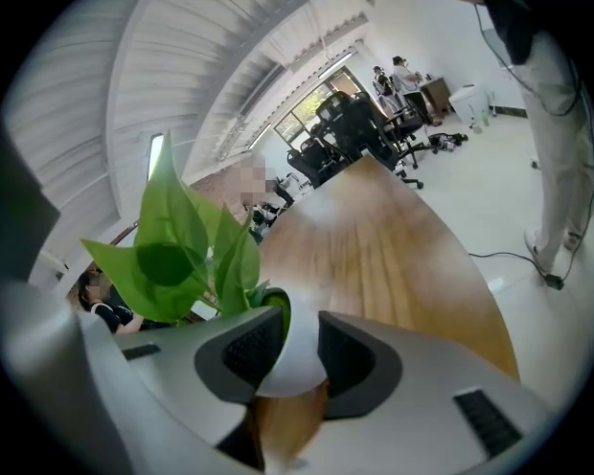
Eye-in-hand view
Tell me how far into the scene the spot at pixel (340, 294) sits, measured from the camera.

~17.9 centimetres.

Could you figure out which of the spot at pixel (206, 153) and the spot at pixel (345, 211) is farther away?

The spot at pixel (206, 153).

Estimate how far the spot at pixel (345, 211) lies from the spot at pixel (326, 122) in the physical scene.

~110.3 centimetres.

I'm trying to figure out how much farther back the spot at pixel (326, 122) is than the spot at pixel (411, 293). Any idea?

~86.8 centimetres.

distance camera the spot at pixel (376, 163)

~39.1 centimetres.

If you stretched a string from the spot at pixel (411, 293) straight to the spot at pixel (340, 294), how long would it be?

~8.7 centimetres.

How far would I have to move to get from the spot at pixel (406, 192) to the spot at pixel (206, 153) in a straight line?

~471.3 centimetres.

Find the distance between the spot at pixel (406, 192) and the camera.

~21.0 centimetres.

